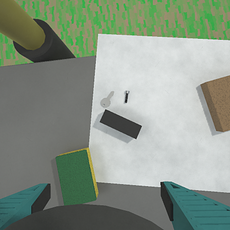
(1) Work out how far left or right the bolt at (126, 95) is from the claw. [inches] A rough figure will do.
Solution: 1 in right, more or less.
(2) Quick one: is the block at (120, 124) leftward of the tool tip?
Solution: No
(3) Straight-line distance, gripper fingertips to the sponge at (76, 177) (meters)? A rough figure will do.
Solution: The fingertips are 0.29 m from the sponge at (76, 177).
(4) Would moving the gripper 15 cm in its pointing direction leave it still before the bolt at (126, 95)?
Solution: Yes
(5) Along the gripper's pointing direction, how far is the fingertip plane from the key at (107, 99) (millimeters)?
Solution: Still 313 mm.
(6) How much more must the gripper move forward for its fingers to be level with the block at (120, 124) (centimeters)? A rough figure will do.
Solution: 27 cm from the fingertips.
